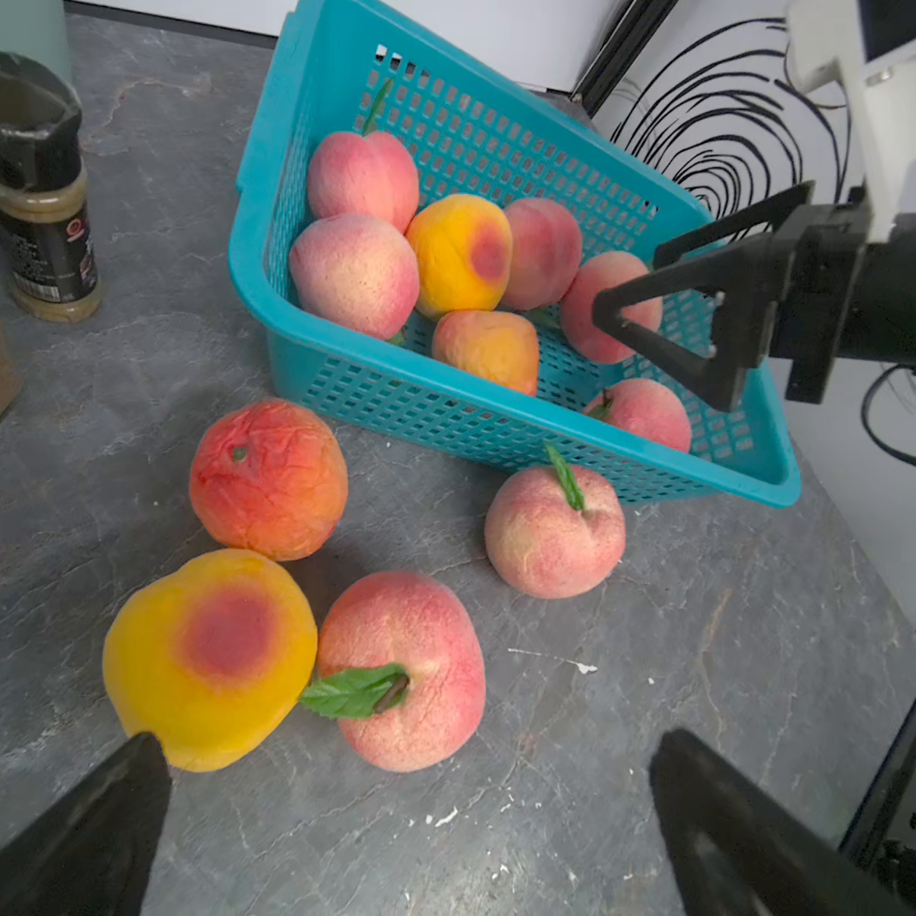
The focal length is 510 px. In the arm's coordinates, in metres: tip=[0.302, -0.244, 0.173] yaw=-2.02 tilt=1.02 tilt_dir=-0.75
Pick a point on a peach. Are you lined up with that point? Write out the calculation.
Peach: pixel (268, 472)
Where the gripper would land if lowered straight down: (246, 753)
Offset right in the image ≈ -0.016 m (measured parallel to the ground, though from here the point appears right of the landing spot)
Offset up in the image ≈ 0.099 m
Image right, in the arm's axes = (cos(yaw), sin(yaw)) = (cos(-2.02), sin(-2.02)) = (-0.434, -0.901)
Image up, in the arm's axes = (-sin(yaw), cos(yaw)) = (0.901, -0.434)
Move = offset right · image right + offset up · image up = -0.016 · (-0.434, -0.901) + 0.099 · (0.901, -0.434) = (0.096, -0.029) m
New position = tip + move = (0.302, -0.244) + (0.096, -0.029) = (0.398, -0.273) m
Length of the move = √(0.096² + (-0.029)²) = 0.100 m
Lined up (within 0.02 m)? 0.100 ≥ 0.02, so no
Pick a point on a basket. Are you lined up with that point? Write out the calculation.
Basket: pixel (491, 144)
Where the gripper would land if lowered straight down: (246, 753)
Offset right in the image ≈ 0.112 m
Offset up in the image ≈ 0.376 m
Image right, in the arm's axes = (cos(yaw), sin(yaw)) = (cos(-2.02), sin(-2.02)) = (-0.434, -0.901)
Image up, in the arm's axes = (-sin(yaw), cos(yaw)) = (0.901, -0.434)
Move = offset right · image right + offset up · image up = 0.112 · (-0.434, -0.901) + 0.376 · (0.901, -0.434) = (0.290, -0.264) m
New position = tip + move = (0.302, -0.244) + (0.290, -0.264) = (0.592, -0.508) m
Length of the move = √(0.290² + (-0.264)²) = 0.392 m
Lined up (within 0.02 m)? 0.392 ≥ 0.02, so no
